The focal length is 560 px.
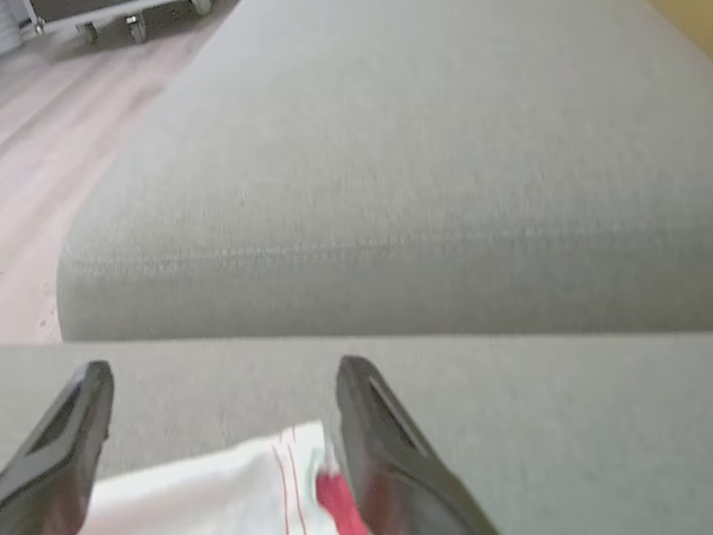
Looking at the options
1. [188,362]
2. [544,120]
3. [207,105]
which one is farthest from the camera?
[207,105]

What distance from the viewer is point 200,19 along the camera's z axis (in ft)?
8.012

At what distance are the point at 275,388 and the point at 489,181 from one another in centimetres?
22.6

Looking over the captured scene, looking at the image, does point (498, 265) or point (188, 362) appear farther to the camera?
point (498, 265)

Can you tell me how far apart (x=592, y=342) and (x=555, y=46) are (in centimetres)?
36.3

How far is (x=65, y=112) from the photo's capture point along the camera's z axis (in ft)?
5.940

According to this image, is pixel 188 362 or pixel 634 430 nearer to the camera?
pixel 634 430

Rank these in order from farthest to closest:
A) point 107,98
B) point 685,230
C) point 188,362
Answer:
point 107,98, point 685,230, point 188,362

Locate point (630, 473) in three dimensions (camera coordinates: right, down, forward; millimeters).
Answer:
(88, 68, 201)

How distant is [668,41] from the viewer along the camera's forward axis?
56.3cm

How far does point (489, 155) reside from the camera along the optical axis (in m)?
0.421

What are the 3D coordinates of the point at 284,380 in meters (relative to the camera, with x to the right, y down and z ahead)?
(-0.032, 0.052, 0.252)

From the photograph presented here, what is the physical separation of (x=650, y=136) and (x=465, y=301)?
0.166 metres

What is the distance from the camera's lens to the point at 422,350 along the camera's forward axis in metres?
0.272

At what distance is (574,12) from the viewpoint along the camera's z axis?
0.624 meters

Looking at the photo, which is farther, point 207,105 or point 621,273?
point 207,105

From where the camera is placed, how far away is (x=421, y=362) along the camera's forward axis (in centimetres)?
26.2

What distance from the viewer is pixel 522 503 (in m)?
0.190

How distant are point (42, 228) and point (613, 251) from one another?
1190mm

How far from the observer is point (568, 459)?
8.09 inches

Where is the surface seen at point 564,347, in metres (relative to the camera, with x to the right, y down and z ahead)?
(0.089, 0.036, 0.270)

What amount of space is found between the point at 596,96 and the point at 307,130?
0.211m

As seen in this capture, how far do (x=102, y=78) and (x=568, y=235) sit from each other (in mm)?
2103
